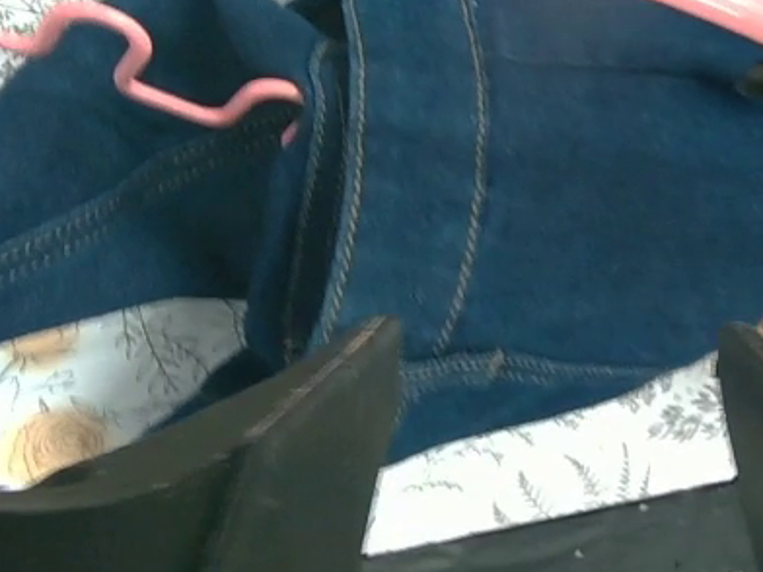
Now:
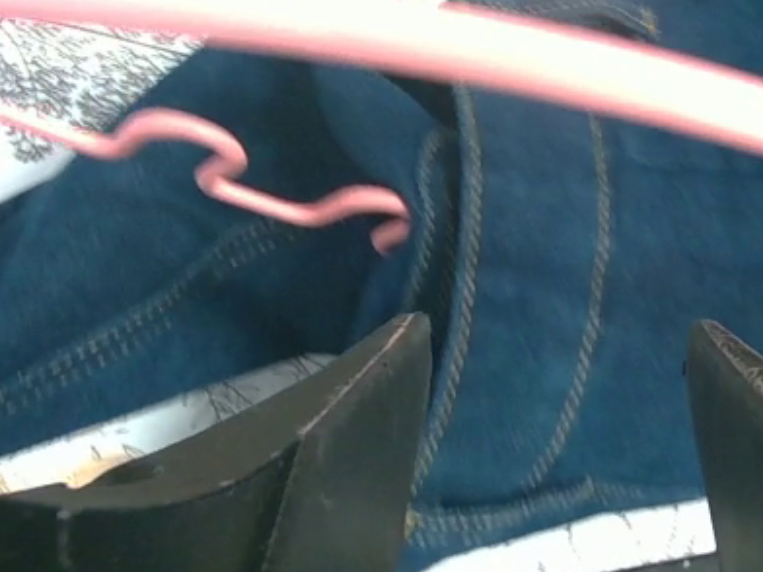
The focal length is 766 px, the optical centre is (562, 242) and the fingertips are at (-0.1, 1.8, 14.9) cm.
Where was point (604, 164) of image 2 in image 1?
[480, 59]
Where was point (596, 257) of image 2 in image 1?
[477, 134]
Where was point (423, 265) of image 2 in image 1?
[319, 142]
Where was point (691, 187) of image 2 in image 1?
[563, 80]
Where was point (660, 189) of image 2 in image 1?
[534, 81]
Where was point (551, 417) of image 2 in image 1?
[450, 275]
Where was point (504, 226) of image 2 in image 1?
[388, 102]
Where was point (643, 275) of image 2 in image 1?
[521, 149]
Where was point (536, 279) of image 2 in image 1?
[421, 148]
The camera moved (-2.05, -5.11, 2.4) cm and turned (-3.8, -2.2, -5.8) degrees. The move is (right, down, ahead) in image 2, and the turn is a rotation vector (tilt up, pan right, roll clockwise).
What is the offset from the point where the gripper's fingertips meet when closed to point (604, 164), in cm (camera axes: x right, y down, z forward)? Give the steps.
Match in image 1: (480, 59)
Lens distortion: small
With the camera's turn undone = (480, 59) rotated by (3.8, 2.2, 5.8) degrees = (530, -1)
Parallax in y = -1 − 164 = -165 px
Pixels from centre = -1 − 242 = -243 px
Depth = (focal length × move down − pixels from centre × move ahead) / parallax = (766 × (-5.11) − (-243) × 2.4) / (-165) = (-3914.26 − (-583.2)) / (-165) = -3331.06 / (-165) = 20.2 cm
Right of the camera = (x − centre x) × depth / focal length = (604 − 562) × 20.2 / 766 = 1.1 cm
Down from the camera = (y − centre y) × depth / focal length = (164 − 242) × 20.2 / 766 = -2.1 cm
From the fingertips = (right, down, depth) − fingertips = (1.1, -2.1, 20.2) − (-0.1, 1.8, 14.9) = (1.2, -3.9, 5.3) cm
Would closing now pinch that exact spot? no
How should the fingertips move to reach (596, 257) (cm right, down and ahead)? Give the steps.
Match in image 1: (477, 134)
Lens distortion: small
With the camera's turn undone = (477, 134) rotated by (3.8, 2.2, 5.8) degrees = (520, 75)
Parallax in y = 75 − 257 = -182 px
Pixels from centre = 75 − 242 = -167 px
Depth = (focal length × move down − pixels from centre × move ahead) / parallax = (766 × (-5.11) − (-167) × 2.4) / (-182) = (-3914.26 − (-400.8)) / (-182) = -3513.46 / (-182) = 19.3 cm
Right of the camera = (x − centre x) × depth / focal length = (596 − 562) × 19.3 / 766 = 0.9 cm
Down from the camera = (y − centre y) × depth / focal length = (257 − 242) × 19.3 / 766 = 0.4 cm
From the fingertips = (right, down, depth) − fingertips = (0.9, 0.4, 19.3) − (-0.1, 1.8, 14.9) = (1.0, -1.4, 4.4) cm
Would closing now pinch that exact spot? no
